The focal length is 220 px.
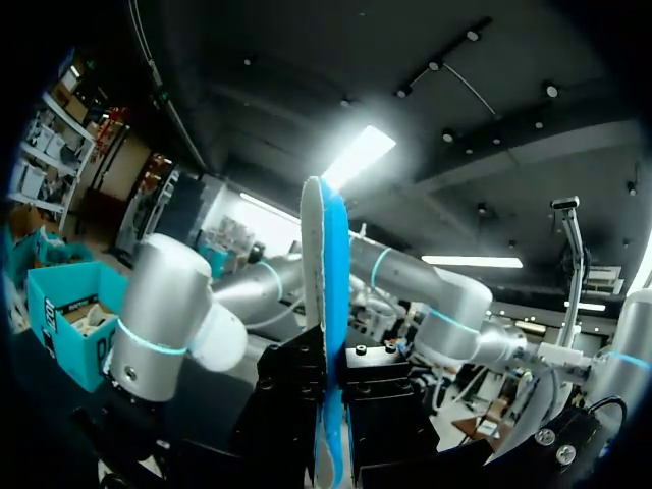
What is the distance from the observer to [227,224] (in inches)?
173.49

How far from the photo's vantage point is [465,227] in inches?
117.19

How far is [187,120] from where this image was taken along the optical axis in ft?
8.576

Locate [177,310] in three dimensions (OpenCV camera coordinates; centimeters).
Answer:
(-16.6, 6.4, 18.2)

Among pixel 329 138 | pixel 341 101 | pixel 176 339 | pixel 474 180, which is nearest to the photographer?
pixel 176 339

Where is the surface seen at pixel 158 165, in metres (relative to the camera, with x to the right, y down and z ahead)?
(-3.492, -1.706, 3.009)

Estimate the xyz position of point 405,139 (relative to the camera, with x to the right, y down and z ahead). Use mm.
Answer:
(873, -1326, 2214)

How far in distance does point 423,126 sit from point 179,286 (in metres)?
2.508

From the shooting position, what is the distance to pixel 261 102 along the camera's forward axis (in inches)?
92.10

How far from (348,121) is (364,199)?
5.576 ft

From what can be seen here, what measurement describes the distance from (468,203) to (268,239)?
3.996 m

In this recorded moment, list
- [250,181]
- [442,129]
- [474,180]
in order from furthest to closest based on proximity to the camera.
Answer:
[250,181] → [474,180] → [442,129]

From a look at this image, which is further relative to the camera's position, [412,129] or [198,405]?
[412,129]

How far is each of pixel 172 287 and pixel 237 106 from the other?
3.445m

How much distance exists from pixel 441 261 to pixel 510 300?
2.424m

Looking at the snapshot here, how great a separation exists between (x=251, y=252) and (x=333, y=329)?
4475 millimetres

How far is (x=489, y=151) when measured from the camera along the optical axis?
58.31 inches

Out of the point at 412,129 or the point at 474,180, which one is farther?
the point at 474,180

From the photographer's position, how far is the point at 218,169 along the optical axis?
4211 mm

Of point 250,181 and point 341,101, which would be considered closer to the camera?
point 341,101

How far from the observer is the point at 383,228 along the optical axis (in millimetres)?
4512

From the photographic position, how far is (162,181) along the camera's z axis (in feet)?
9.940

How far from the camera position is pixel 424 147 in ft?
7.214
